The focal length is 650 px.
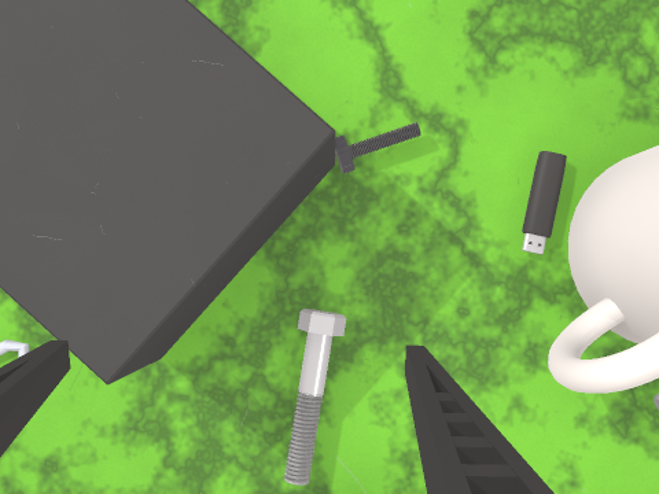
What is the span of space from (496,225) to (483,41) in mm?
75

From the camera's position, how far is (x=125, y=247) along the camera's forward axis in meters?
0.197

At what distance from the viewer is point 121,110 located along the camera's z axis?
19.9 centimetres

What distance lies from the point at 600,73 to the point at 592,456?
15.3 centimetres

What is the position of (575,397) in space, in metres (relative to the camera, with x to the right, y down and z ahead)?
(0.097, 0.059, 0.258)

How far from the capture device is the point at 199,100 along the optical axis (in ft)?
0.653

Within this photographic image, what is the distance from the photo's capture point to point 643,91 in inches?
10.38

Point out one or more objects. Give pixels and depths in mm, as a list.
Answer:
- box [96,159]: 198 mm
- bolt [310,390]: 246 mm
- plug [542,201]: 253 mm

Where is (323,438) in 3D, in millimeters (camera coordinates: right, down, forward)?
(-2, 75, 258)

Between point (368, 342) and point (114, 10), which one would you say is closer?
point (114, 10)

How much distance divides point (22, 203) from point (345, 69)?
0.436ft

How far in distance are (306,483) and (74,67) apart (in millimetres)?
167

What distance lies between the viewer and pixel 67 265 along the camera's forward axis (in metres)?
0.197

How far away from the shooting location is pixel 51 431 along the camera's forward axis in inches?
10.17

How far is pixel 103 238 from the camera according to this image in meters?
0.197

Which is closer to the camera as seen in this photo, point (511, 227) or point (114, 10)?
point (114, 10)

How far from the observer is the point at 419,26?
26.5 centimetres
